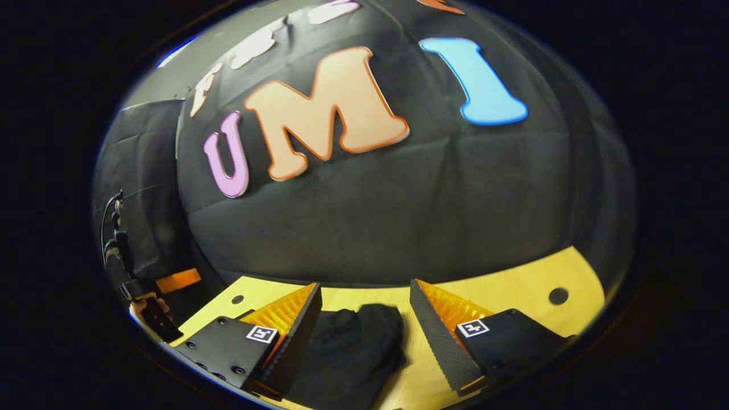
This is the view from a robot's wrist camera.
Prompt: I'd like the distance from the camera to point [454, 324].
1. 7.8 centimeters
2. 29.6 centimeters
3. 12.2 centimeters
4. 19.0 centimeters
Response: 1

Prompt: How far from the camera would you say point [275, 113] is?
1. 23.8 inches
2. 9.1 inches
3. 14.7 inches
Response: 3

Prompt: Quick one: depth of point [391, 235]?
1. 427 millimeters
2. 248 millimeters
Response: 1

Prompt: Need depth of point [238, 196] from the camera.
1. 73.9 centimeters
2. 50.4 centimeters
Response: 2

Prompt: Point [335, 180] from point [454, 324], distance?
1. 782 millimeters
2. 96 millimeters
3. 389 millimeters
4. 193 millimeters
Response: 3

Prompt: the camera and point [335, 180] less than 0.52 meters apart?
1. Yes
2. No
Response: 1

